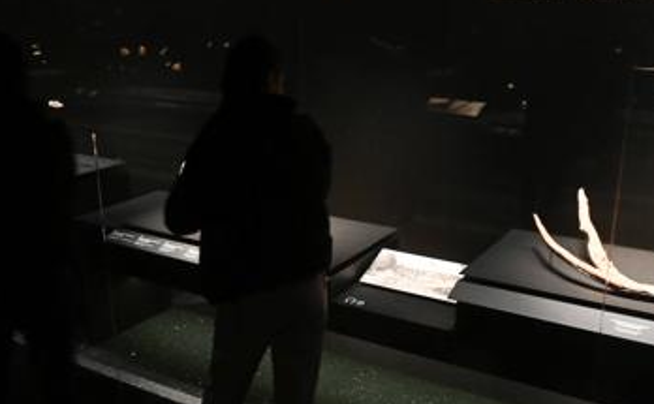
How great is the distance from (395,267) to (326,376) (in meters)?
0.66

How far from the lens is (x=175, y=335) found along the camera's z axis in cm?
408

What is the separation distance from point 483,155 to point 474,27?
57cm

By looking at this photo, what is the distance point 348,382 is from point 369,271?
0.58m

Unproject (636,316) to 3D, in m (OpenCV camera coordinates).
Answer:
(1.11, 0.41, 2.72)

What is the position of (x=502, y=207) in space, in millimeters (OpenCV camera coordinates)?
(811, 28, 3504)

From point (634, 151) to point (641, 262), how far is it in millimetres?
459

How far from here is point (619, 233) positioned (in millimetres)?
3300

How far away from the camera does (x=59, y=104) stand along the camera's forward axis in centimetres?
322

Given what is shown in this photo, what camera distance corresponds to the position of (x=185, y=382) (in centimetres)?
362

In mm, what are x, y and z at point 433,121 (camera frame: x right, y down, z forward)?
(498, -378, 3562)

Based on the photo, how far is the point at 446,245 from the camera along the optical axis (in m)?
3.73

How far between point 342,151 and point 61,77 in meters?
1.39

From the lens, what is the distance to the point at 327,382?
3643mm

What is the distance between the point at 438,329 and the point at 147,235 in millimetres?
1501

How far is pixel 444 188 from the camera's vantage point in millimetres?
3618

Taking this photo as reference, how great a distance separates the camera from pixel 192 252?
11.3 ft

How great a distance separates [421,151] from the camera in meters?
3.64
